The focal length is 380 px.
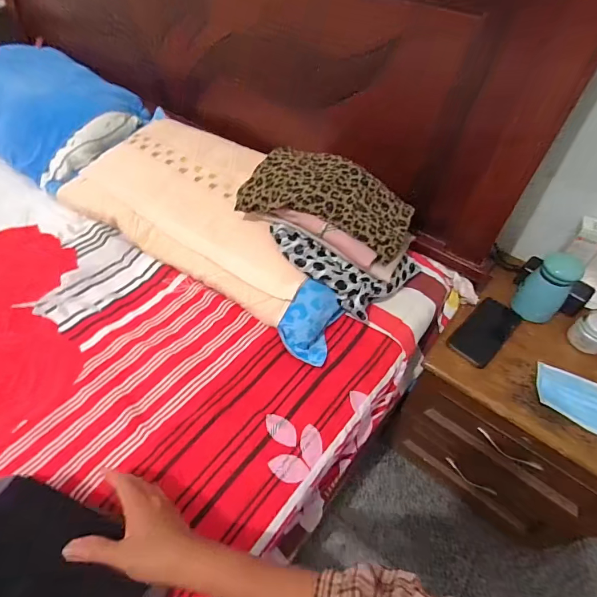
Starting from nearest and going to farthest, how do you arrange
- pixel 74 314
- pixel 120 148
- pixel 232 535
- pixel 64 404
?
1. pixel 232 535
2. pixel 64 404
3. pixel 74 314
4. pixel 120 148

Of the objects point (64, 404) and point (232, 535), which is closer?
point (232, 535)

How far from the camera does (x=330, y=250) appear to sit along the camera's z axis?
2.167ft

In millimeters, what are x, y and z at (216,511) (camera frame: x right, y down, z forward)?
(-108, 279, 496)

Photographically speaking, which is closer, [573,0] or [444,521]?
[573,0]

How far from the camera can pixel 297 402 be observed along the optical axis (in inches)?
23.32

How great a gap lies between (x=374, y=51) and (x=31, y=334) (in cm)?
86.2

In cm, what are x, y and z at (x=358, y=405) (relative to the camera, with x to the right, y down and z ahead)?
(9.5, 16.8, 59.6)

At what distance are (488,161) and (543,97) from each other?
0.118 meters

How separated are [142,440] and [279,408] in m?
0.200

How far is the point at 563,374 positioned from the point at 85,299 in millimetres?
865

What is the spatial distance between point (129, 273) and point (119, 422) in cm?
31.2

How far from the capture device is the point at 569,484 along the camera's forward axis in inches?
25.54

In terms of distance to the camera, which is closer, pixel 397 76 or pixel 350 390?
pixel 350 390

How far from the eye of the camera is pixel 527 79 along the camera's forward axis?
587 mm

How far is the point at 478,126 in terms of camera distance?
0.669 metres

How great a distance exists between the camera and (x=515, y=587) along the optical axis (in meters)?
0.849

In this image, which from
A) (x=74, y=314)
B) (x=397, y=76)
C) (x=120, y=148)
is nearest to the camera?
(x=74, y=314)

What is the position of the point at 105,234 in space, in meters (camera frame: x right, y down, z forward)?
(-0.417, -0.137, 0.819)

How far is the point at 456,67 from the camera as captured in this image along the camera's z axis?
0.688 meters

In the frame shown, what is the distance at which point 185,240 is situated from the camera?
737mm

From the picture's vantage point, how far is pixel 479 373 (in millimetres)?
711

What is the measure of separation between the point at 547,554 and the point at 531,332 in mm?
546
